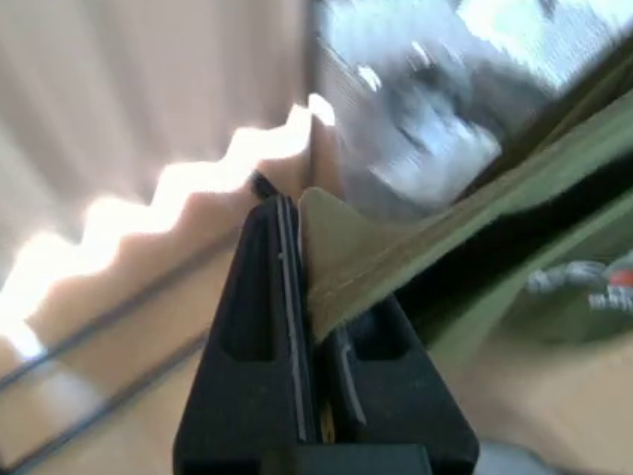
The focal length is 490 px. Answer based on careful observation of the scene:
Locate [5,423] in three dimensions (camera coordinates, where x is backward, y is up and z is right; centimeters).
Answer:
(-80.1, -33.5, -55.8)

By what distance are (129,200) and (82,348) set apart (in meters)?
0.318

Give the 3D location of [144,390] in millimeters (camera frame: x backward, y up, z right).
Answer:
(-859, -282, -319)

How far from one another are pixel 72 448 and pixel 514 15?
103.0 centimetres

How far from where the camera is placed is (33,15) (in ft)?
2.061

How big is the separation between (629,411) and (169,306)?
2.752ft

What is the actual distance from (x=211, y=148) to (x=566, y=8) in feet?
2.247

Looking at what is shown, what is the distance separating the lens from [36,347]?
878 mm

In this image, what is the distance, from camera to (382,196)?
76.6 cm

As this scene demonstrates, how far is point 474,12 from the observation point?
811mm

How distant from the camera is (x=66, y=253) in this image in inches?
38.48

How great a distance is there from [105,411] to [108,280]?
0.268 meters

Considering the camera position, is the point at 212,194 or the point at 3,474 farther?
the point at 212,194

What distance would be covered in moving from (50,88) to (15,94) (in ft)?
0.170

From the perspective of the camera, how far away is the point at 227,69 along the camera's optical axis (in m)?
0.930

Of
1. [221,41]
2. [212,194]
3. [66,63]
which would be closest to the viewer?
[66,63]

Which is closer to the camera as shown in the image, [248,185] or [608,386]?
[608,386]

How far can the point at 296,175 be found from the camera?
1.109 meters

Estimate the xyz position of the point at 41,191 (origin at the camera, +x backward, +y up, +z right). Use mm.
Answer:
(-836, 84, -509)

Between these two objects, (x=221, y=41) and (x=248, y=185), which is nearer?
(x=221, y=41)

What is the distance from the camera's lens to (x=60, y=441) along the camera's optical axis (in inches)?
31.42

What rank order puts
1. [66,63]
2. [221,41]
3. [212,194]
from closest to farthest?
[66,63], [221,41], [212,194]

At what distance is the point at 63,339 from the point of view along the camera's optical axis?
892 millimetres
